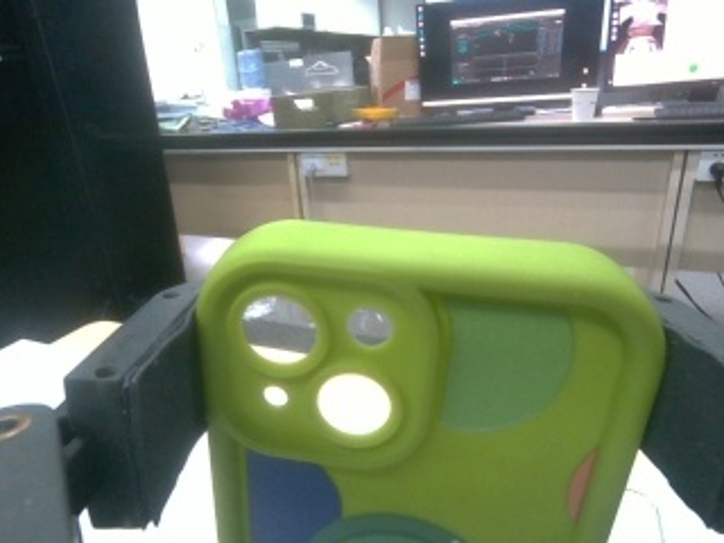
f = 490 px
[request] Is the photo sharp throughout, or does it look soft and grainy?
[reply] It looks rather soft and grainy, with some bright areas washed out.
[request] Who is nearer to the camera, the green phone case at <426, 385> or point <453, 227>? Reply in plain English.
[reply] The green phone case at <426, 385> is closer.
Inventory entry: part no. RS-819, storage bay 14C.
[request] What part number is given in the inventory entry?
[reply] The part number is RS-819.
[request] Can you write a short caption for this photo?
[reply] A bright green phone case held between two black gripper fingers in front of a cluttered desk.
[request] From this vantage point, how far off is point <539, 335>? Reply in plain English.
[reply] That's 7.5 centimetres.
[request] What's the depth to point <695, 89>? Reply in plain English.
[reply] I'd estimate 157.1 centimetres.
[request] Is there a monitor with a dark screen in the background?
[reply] Yes, a monitor showing a mostly dark screen is on the desk in the background.
